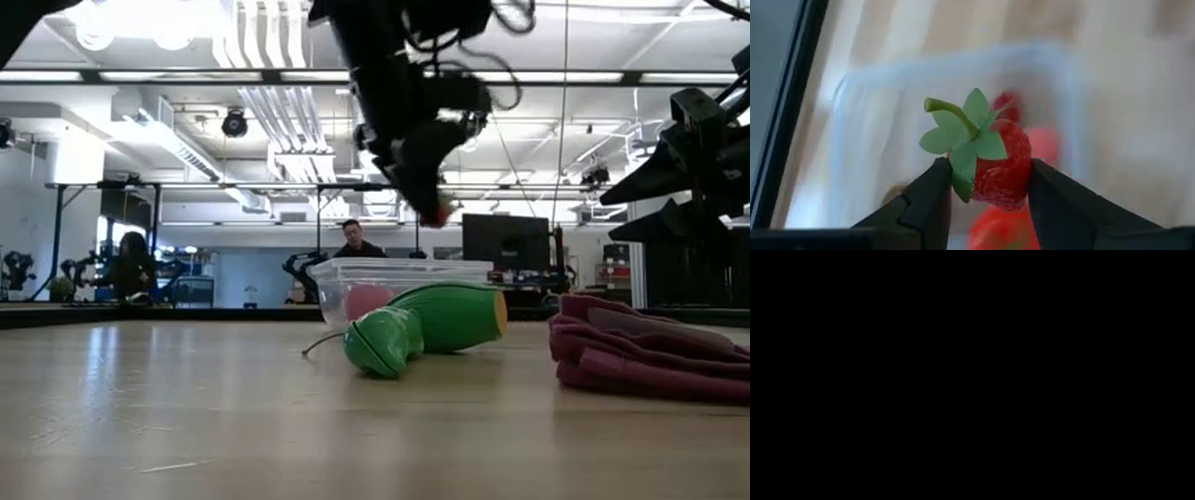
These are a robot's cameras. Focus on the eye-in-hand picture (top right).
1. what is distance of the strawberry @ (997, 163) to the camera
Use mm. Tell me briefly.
Estimated at 96 mm.
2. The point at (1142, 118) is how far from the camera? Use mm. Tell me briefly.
I'd say 199 mm.
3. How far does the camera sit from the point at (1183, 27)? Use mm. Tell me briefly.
Somewhere near 196 mm.
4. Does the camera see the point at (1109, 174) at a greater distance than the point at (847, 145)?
no
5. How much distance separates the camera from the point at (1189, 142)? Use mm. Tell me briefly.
Roughly 188 mm.
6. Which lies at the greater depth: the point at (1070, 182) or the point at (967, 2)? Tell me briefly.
Farther: the point at (967, 2)
